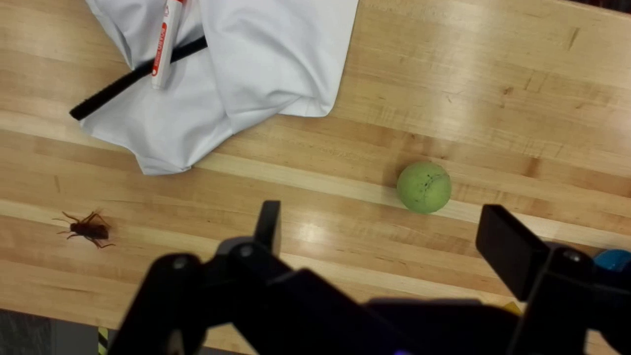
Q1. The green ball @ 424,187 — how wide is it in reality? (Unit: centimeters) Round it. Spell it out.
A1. six centimetres

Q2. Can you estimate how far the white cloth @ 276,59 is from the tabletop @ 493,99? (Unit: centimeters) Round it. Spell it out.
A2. twenty-seven centimetres

